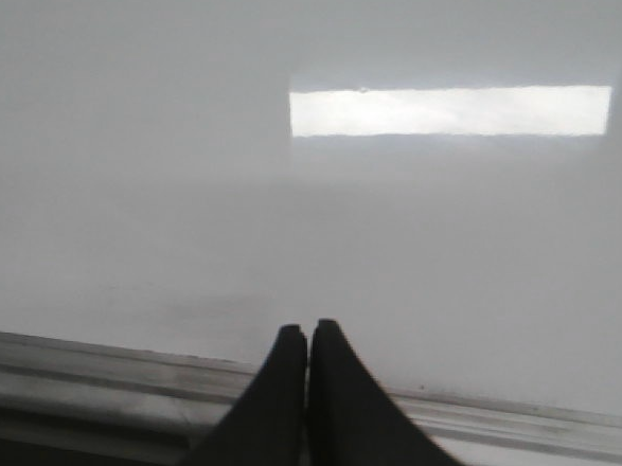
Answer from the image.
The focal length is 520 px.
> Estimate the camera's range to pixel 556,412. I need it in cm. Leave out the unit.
19.5
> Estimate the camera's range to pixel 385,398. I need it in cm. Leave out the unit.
8.2
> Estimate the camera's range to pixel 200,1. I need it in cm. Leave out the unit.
24.2
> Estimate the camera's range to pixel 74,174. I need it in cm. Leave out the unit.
23.2
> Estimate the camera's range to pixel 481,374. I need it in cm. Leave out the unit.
20.3
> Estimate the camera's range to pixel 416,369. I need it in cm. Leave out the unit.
20.7
